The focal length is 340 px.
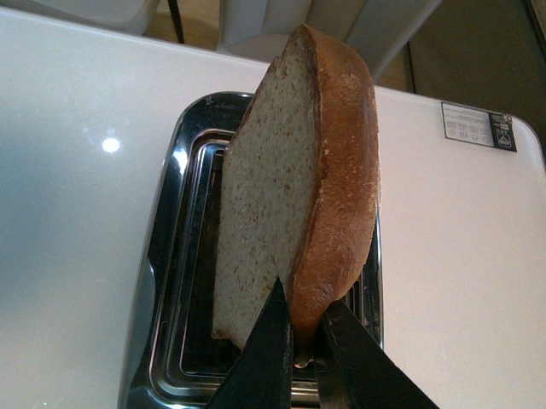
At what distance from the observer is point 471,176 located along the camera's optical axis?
0.532 m

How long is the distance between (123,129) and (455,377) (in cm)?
52.0

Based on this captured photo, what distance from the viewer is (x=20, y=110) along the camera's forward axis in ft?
1.372

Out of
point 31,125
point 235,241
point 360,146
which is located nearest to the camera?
point 360,146

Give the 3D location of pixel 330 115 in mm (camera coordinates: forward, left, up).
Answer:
(83, -14, 23)

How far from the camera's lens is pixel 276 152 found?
12.0 cm

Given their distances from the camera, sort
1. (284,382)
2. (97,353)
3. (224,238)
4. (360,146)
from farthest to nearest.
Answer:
(97,353) > (224,238) > (360,146) > (284,382)

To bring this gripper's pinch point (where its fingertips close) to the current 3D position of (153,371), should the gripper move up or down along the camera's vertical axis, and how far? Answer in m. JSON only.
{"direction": "down", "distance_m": 0.065}

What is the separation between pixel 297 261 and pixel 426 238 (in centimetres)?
44.8

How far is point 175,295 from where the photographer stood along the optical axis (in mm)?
197

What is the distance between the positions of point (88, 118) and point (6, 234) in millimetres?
167

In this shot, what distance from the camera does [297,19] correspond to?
933 mm

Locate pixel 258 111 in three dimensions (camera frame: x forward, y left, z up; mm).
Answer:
(149, 6, 43)

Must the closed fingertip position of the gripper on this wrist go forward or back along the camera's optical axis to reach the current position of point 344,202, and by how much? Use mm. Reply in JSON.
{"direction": "back", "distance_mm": 21}

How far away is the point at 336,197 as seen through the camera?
0.079 m

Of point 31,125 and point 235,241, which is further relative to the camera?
point 31,125

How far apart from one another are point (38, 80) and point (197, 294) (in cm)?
41.3

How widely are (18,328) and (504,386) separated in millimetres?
562

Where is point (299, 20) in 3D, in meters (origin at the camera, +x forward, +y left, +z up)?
(0.942, -0.074, 0.525)

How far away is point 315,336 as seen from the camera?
0.082 m

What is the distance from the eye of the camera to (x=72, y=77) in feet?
1.473

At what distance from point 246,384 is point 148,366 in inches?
5.73

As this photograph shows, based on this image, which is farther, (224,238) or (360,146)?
(224,238)

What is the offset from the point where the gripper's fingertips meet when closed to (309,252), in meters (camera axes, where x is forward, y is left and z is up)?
(-0.022, 0.000, 0.012)

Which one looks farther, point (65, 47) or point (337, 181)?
point (65, 47)

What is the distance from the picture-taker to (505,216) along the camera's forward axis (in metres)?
0.520

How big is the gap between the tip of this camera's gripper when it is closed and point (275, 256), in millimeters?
11
